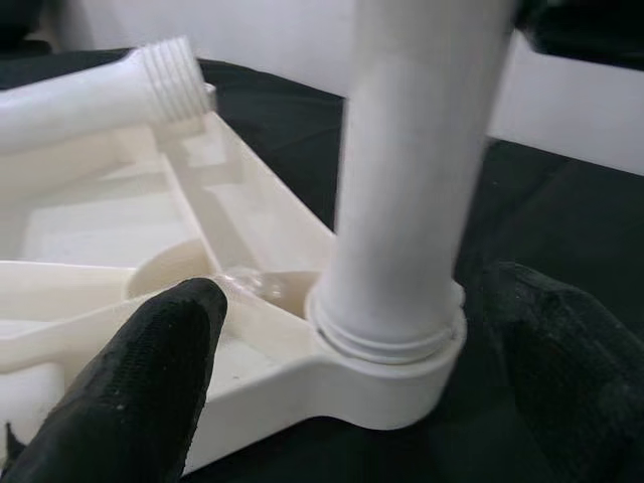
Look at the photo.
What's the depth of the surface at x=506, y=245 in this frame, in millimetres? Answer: 248mm
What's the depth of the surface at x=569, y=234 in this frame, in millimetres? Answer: 256mm
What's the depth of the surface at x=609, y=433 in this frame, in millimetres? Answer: 60mm
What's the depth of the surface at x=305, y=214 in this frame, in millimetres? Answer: 201mm
